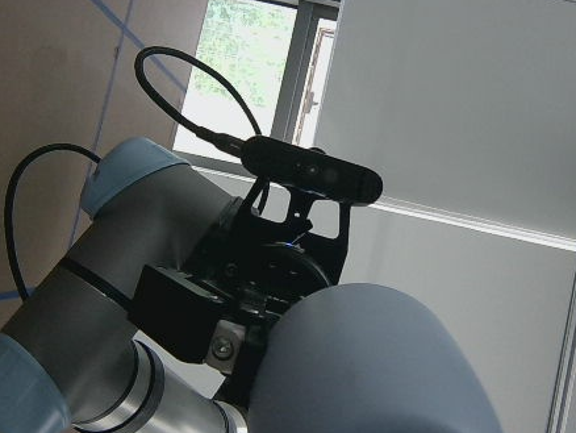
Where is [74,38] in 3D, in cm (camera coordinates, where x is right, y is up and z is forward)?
(-27.4, 22.8, 79.7)

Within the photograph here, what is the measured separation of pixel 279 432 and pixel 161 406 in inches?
12.66

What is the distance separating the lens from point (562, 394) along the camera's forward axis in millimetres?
1258

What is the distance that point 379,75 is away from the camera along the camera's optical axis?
2.105 m

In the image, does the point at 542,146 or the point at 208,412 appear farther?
the point at 542,146

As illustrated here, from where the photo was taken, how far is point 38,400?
1.378 ft

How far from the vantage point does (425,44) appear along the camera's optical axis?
2080 millimetres

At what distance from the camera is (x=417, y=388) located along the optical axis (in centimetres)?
19.9

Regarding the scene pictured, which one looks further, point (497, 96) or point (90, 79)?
point (497, 96)

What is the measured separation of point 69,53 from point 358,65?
4.773 feet

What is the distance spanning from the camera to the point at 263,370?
0.838 ft

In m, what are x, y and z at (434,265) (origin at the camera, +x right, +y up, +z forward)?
(0.510, -0.170, 2.102)

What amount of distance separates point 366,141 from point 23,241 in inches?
58.63

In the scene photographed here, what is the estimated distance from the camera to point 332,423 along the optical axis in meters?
0.193

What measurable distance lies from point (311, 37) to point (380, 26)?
0.430 metres

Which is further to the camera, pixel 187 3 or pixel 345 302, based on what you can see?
pixel 187 3

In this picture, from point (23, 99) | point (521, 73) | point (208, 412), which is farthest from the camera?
point (521, 73)

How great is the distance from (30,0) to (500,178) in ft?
5.677

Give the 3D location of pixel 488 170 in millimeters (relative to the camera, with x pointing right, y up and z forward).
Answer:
(698, 160, 2078)

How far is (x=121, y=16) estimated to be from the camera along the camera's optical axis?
0.921 m

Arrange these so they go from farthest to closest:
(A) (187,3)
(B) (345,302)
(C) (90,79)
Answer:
(A) (187,3) → (C) (90,79) → (B) (345,302)

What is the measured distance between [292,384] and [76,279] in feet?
0.879

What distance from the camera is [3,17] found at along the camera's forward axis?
64.2cm
